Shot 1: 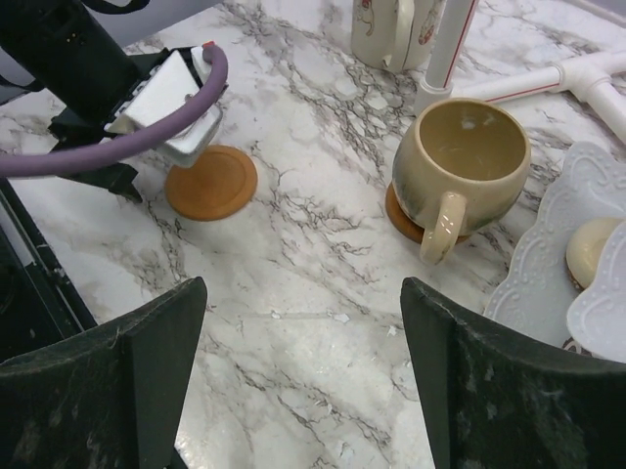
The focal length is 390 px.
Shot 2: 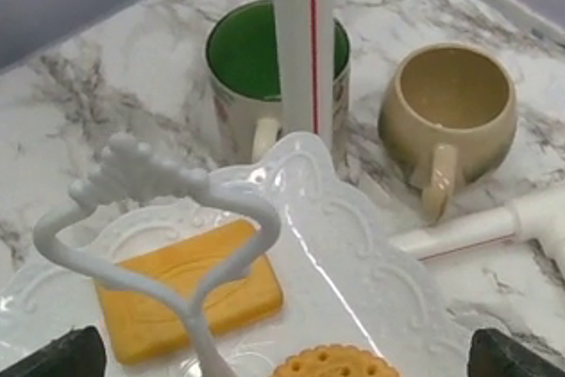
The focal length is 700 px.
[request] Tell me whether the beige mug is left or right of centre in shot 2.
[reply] Right
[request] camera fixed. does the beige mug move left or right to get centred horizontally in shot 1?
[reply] Left
